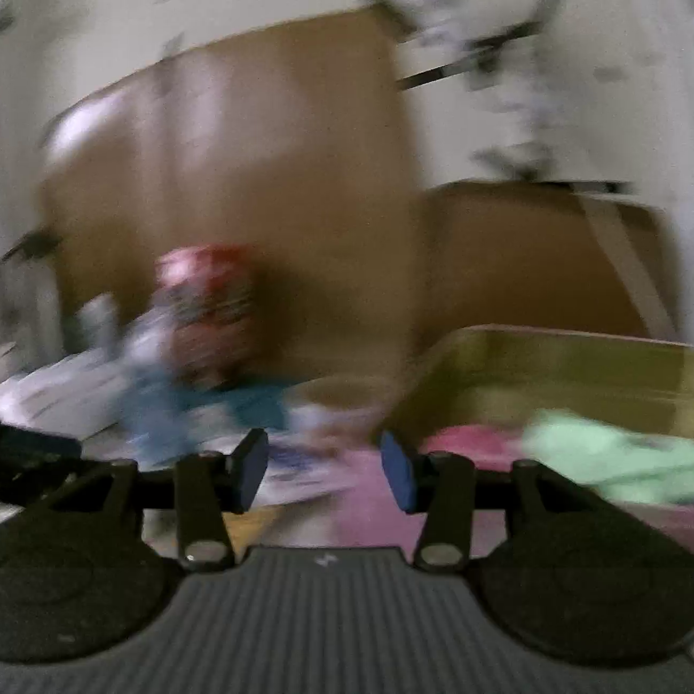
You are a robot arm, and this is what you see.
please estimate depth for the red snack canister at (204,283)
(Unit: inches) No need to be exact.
19 inches.

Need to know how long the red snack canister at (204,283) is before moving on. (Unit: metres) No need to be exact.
0.18 metres.

